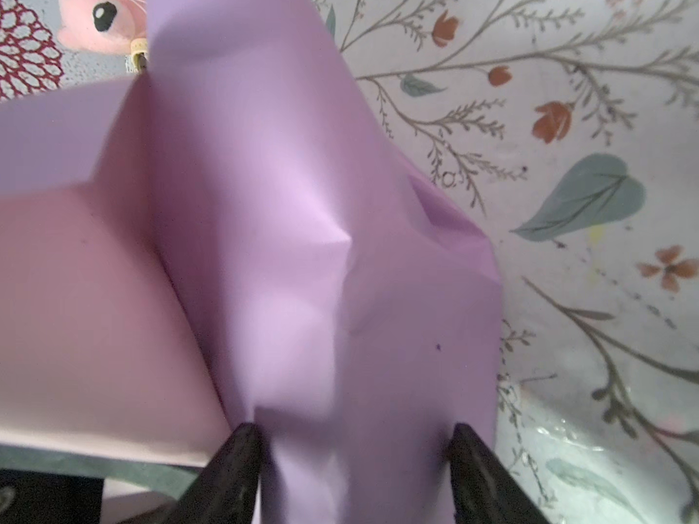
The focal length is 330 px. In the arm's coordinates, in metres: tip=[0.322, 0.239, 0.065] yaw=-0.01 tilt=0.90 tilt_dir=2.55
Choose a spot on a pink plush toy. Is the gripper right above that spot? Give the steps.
Pink plush toy: pixel (103, 12)
Spot straight below the gripper: (352, 442)
Offset right in the picture ≈ -0.333 m
Offset up in the picture ≈ 0.268 m
Picture right, in the arm's axes = (cos(yaw), sin(yaw)) = (cos(-0.01), sin(-0.01)) = (1.000, -0.010)
Picture up, in the arm's axes = (-sin(yaw), cos(yaw)) = (0.010, 1.000)
Move = offset right · picture right + offset up · picture up = -0.333 · (1.000, -0.010) + 0.268 · (0.010, 1.000) = (-0.330, 0.271) m
Target = tip + move = (0.322, 0.239) + (-0.330, 0.271) = (-0.008, 0.510) m
Length of the move = √((-0.330)² + 0.271²) = 0.427 m
Lined up (within 0.02 m)? 0.427 ≥ 0.02, so no
